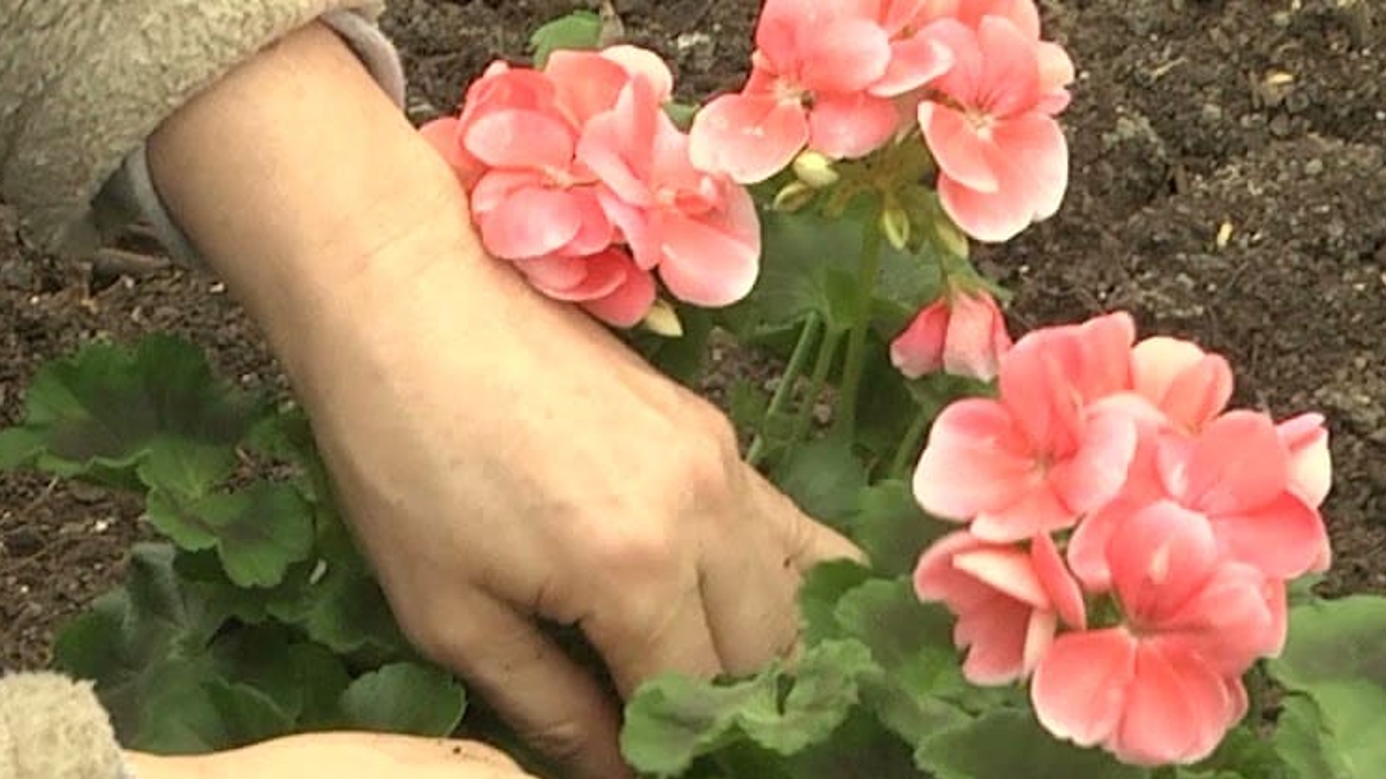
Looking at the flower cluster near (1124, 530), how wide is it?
8.2 centimetres.
